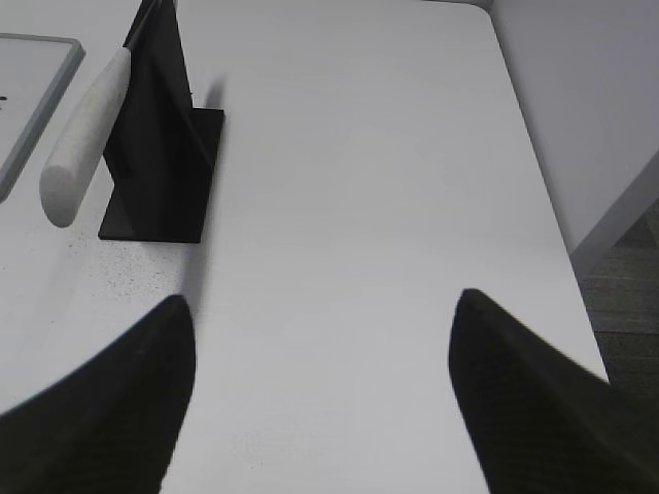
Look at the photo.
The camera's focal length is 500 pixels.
closest to lens, the surface at column 145, row 102 or the surface at column 520, row 42:
The surface at column 145, row 102
the surface at column 95, row 138 to the surface at column 304, row 178 straight line:
20.6 centimeters
farther of the surface at column 304, row 178 and the surface at column 140, row 440:
The surface at column 304, row 178
the surface at column 63, row 345 z distance from camera:
34.5 centimeters
